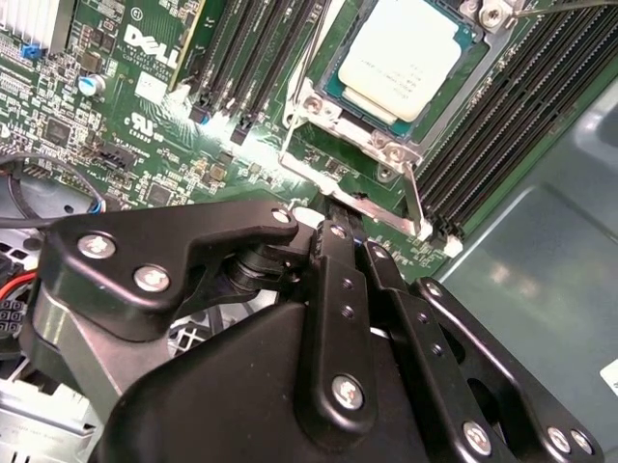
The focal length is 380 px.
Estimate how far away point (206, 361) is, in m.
0.063
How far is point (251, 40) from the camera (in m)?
0.169
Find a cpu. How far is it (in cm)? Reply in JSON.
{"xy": [410, 58], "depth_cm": 16.5}
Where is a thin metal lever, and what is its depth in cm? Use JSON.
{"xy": [414, 198], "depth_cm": 19.4}
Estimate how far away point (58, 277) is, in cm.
6.5
